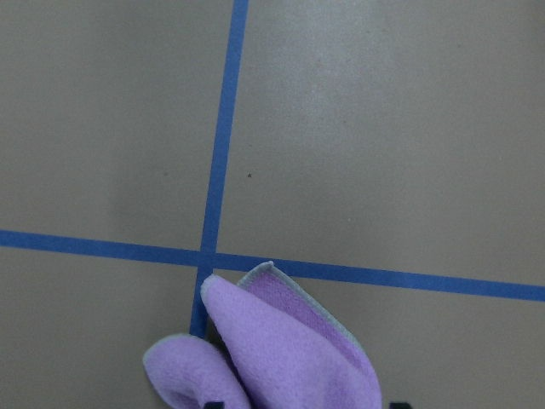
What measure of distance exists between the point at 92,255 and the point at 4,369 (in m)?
0.08

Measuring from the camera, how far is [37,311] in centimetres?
24.0

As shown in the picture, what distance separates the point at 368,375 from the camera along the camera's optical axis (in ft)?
0.77

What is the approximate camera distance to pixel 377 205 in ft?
0.85

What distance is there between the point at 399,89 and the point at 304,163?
83mm

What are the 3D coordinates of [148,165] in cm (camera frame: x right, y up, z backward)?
(-8.0, 2.4, -25.3)

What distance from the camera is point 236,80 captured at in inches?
10.33

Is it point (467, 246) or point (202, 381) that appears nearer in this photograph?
point (202, 381)

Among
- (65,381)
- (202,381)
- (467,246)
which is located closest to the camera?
(202,381)

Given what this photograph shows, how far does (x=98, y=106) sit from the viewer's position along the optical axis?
10.05 inches

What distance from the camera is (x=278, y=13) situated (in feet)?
0.88

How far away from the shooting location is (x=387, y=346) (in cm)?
24.9

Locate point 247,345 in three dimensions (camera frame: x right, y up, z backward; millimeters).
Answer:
(-13, -68, -189)

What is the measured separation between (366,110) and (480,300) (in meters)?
0.14

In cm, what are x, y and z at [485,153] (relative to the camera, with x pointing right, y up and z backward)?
(14.3, 3.3, -26.6)

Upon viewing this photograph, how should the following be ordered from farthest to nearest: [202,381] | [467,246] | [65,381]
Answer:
[467,246]
[65,381]
[202,381]

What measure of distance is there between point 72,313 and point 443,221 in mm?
242

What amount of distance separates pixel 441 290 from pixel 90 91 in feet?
0.86

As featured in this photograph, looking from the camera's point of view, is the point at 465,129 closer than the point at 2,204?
No

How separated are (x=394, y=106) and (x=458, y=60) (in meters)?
0.06

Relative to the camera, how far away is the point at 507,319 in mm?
255

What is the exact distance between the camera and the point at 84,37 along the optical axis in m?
0.26
